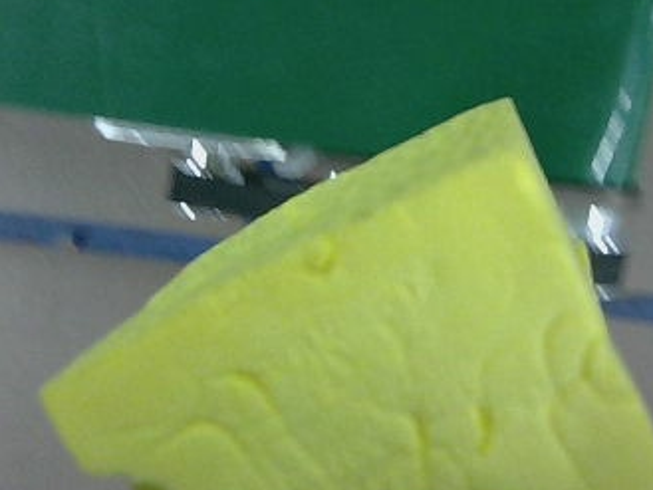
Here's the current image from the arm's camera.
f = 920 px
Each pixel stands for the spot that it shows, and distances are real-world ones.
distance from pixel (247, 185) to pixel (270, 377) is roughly 0.15 m
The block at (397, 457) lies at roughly 0.11 m from the camera.
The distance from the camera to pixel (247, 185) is 0.25 m.
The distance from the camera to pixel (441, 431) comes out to 0.11 m.
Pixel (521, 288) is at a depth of 0.10 m.
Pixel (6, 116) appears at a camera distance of 0.30 m.
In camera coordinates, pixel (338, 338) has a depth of 0.11 m.
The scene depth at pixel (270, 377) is 0.11 m.
